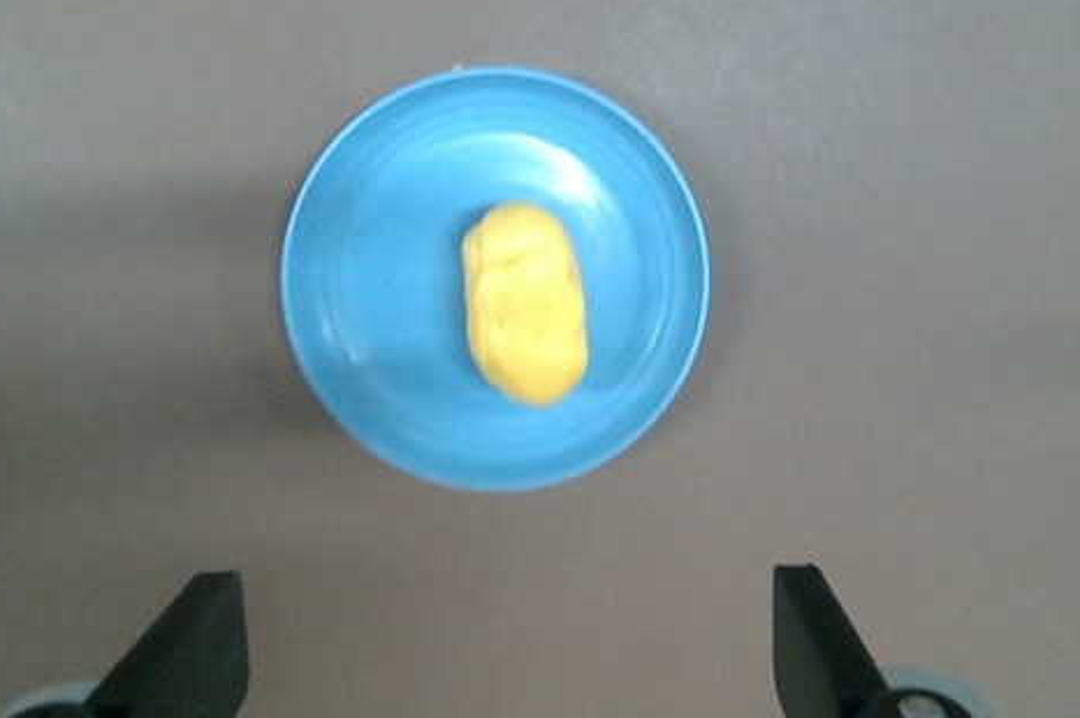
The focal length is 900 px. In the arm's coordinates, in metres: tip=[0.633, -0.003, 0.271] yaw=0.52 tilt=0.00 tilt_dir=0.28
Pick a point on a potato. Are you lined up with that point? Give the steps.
Potato: at (524, 302)
Where the gripper would land: (536, 337)
Error right in the picture ≈ -0.005 m
Error up in the picture ≈ 0.016 m
Picture right, in the arm's axes = (cos(yaw), sin(yaw)) = (cos(0.52), sin(0.52)) = (0.868, 0.497)
Picture up, in the arm's axes = (-sin(yaw), cos(yaw)) = (-0.497, 0.868)
Move = error right · picture right + error up · picture up = -0.005 · (0.868, 0.497) + 0.016 · (-0.497, 0.868) = (-0.012, 0.011) m
Target = tip + move = (0.633, -0.003) + (-0.012, 0.011) = (0.621, 0.008) m
Distance to move = √((-0.012)² + 0.011²) = 0.016 m
Lined up (within 0.02 m)? 0.016 < 0.02, so yes
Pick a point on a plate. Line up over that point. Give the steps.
Plate: at (369, 350)
Where the gripper would land: (536, 337)
Error right in the picture ≈ -0.082 m
Error up in the picture ≈ -0.014 m
Picture right, in the arm's axes = (cos(yaw), sin(yaw)) = (cos(0.52), sin(0.52)) = (0.868, 0.497)
Picture up, in the arm's axes = (-sin(yaw), cos(yaw)) = (-0.497, 0.868)
Move = error right · picture right + error up · picture up = -0.082 · (0.868, 0.497) + (-0.014) · (-0.497, 0.868) = (-0.064, -0.053) m
Target = tip + move = (0.633, -0.003) + (-0.064, -0.053) = (0.569, -0.056) m
Distance to move = √((-0.064)² + (-0.053)²) = 0.083 m
Already lined up (within 0.02 m)? 0.083 ≥ 0.02, so no
